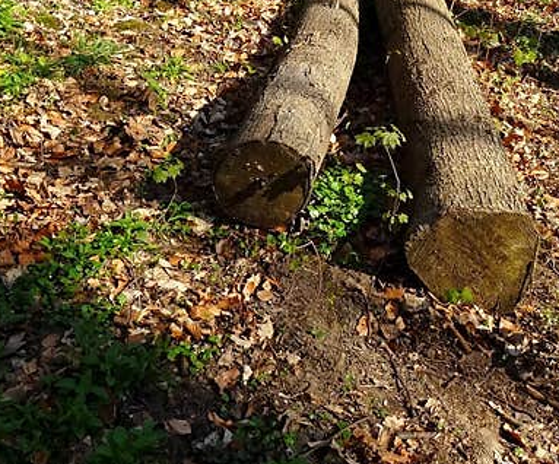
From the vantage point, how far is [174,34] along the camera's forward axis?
7.68 metres

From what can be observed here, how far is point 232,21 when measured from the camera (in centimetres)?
819

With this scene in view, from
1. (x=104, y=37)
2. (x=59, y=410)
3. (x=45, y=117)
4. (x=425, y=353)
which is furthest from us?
(x=104, y=37)

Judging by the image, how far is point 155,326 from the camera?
4.53m

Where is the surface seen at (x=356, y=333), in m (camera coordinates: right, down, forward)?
(0.45, 0.58, 4.69)

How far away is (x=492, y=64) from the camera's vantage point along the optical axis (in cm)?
763

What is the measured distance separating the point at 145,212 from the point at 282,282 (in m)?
1.04

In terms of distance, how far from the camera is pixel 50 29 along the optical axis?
23.7 ft

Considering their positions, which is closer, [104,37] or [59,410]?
[59,410]

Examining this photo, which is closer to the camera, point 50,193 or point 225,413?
point 225,413

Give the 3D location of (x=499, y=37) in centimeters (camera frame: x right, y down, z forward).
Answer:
(223, -197, 791)

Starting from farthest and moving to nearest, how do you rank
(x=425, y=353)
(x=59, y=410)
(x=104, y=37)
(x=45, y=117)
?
(x=104, y=37), (x=45, y=117), (x=425, y=353), (x=59, y=410)

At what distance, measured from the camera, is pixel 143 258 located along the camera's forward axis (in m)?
4.96

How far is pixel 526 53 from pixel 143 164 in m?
4.07

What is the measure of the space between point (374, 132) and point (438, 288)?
1.24 m

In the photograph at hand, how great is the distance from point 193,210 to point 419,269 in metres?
1.53

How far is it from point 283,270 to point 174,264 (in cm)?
65

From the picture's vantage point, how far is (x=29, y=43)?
6926 millimetres

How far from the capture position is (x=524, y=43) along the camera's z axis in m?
7.97

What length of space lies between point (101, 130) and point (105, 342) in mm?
2200

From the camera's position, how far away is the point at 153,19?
7.91 m

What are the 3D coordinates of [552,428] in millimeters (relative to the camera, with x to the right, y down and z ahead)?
(1484, 1063, 4373)

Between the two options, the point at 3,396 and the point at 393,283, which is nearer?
the point at 3,396
